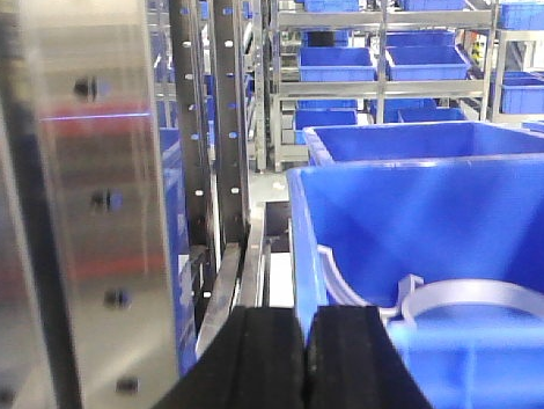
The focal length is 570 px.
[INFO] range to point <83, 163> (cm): 24.8
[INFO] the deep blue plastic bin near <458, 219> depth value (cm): 64.7
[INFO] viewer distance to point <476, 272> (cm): 66.1
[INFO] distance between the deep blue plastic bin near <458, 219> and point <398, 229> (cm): 6.9
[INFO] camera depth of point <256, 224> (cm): 100.5
